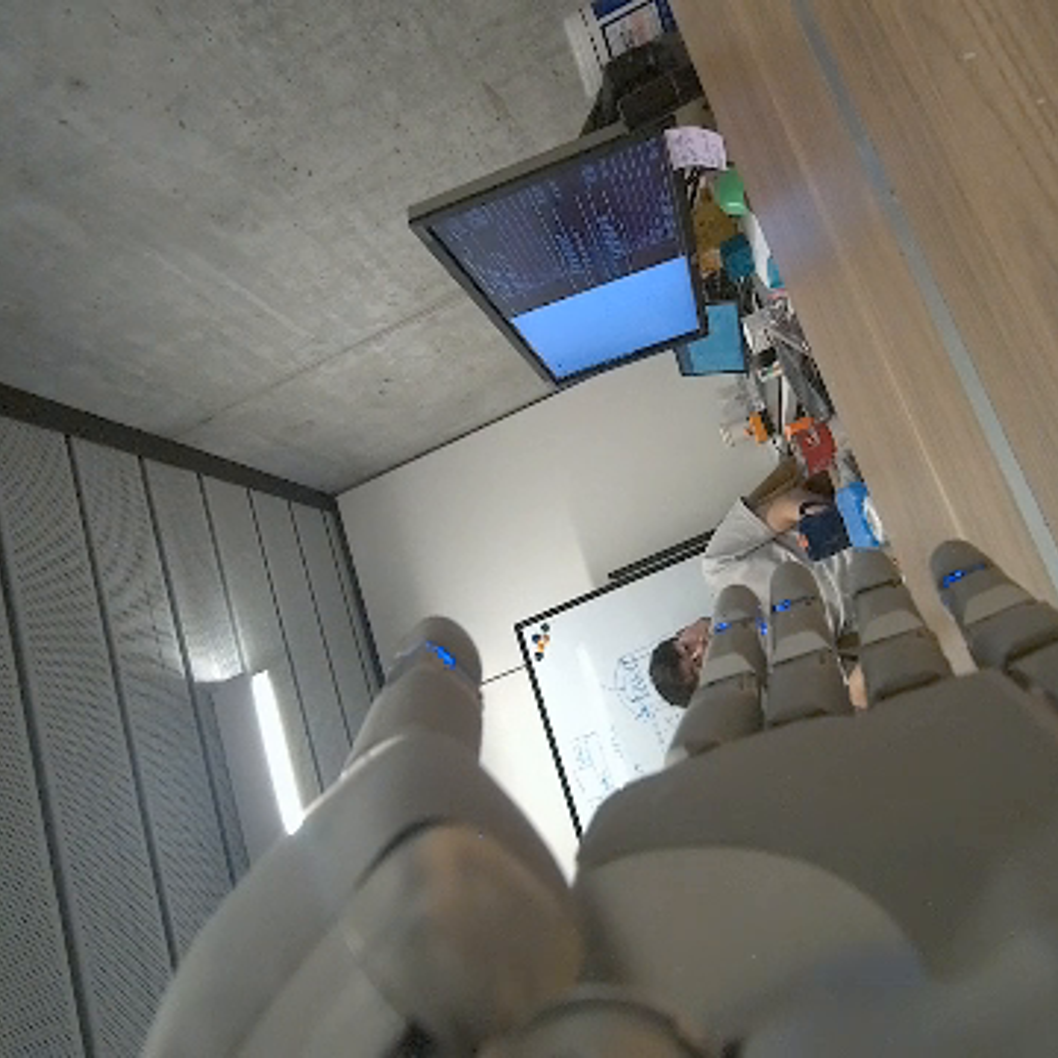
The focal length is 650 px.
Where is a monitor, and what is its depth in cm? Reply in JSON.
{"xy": [556, 236], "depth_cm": 97.9}
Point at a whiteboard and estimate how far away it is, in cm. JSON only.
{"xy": [609, 718], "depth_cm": 206.9}
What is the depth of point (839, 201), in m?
0.404
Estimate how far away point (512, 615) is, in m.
2.507
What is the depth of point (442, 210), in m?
0.859
